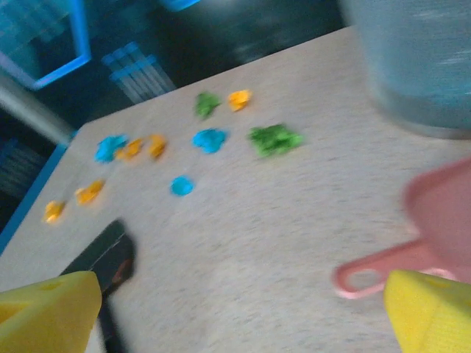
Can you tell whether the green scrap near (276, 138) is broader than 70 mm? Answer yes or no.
no
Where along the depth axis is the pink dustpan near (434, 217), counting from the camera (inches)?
10.3 in
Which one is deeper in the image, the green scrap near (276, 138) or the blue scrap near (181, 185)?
the blue scrap
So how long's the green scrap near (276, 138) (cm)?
6.5 cm
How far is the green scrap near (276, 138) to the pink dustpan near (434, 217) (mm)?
197 mm
